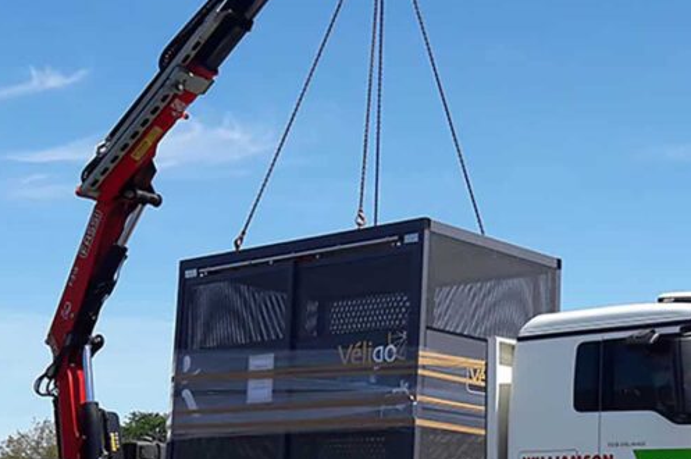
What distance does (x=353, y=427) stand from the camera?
11374 millimetres

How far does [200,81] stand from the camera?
1711 centimetres

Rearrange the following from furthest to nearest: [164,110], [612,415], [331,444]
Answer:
[164,110] > [331,444] > [612,415]

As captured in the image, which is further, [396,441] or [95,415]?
[95,415]

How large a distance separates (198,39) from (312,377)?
258 inches

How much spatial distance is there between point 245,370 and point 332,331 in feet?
3.91

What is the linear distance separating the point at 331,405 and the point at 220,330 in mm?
1791

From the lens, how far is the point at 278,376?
1218cm

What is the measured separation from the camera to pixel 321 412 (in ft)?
38.3

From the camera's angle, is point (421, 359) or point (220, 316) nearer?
point (421, 359)

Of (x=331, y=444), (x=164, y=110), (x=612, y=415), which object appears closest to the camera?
(x=612, y=415)

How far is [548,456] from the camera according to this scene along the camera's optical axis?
33.1 ft

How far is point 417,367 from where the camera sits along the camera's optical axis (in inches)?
430

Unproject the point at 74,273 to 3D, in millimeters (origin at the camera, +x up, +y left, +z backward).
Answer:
(-604, 3720, -18184)

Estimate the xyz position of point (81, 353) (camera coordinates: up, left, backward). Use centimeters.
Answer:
(-170, 361, -1805)

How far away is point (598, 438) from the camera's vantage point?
978 cm

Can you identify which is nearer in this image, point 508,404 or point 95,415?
point 508,404

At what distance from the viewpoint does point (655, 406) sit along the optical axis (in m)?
9.47

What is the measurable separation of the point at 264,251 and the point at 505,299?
2.41 metres

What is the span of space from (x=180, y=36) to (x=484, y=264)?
7.33m

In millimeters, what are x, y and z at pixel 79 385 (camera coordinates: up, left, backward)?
(-2122, 3600, -17888)

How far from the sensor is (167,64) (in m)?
17.6

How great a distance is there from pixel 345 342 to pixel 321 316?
42 cm
